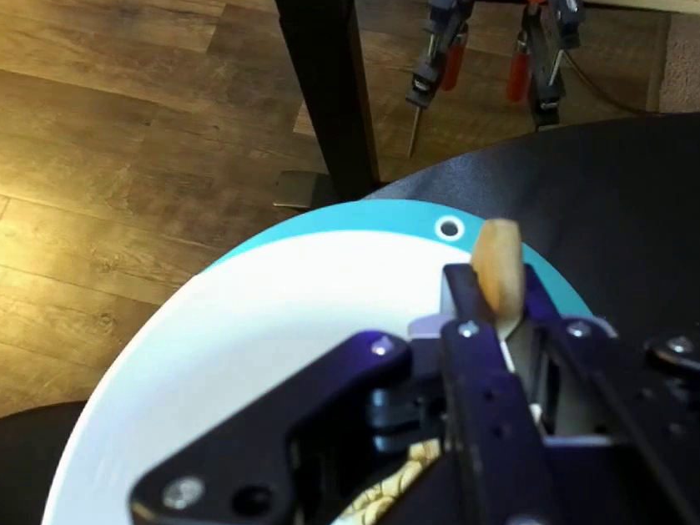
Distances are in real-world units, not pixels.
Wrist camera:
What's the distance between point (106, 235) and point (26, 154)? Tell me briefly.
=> Roughly 287 millimeters in a straight line.
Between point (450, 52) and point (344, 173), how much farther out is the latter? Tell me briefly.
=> Roughly 504 millimeters farther from the camera.
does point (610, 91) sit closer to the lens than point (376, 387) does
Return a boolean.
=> False
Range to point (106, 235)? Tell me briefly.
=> Approximately 1341 millimeters.
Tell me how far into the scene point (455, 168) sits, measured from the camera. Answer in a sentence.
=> I'd say 503 millimeters.
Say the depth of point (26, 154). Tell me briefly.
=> Looks like 1415 millimeters.
